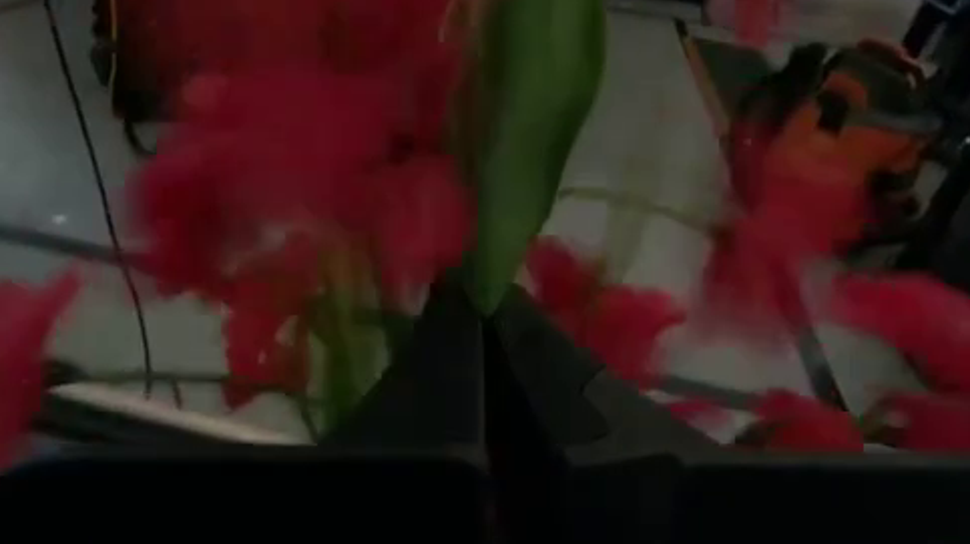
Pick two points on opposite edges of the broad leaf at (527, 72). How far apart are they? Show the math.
Real span ≈ 1.8 cm
Edge pixels: (481, 71), (602, 76)
Span in the image = √((602 - 481)² + (76 - 71)²) = 121 px
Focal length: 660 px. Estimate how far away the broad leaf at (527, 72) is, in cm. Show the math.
Depth = focal length · real span / span in the image = 660 · 1.8 / 121 = 9.8 cm
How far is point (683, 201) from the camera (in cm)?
247.1
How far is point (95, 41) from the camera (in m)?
2.921
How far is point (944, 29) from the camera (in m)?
3.254
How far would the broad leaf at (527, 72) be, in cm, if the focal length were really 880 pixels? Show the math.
Depth = focal length · real span / span in the image = 880 · 1.8 / 121 = 13.1 cm
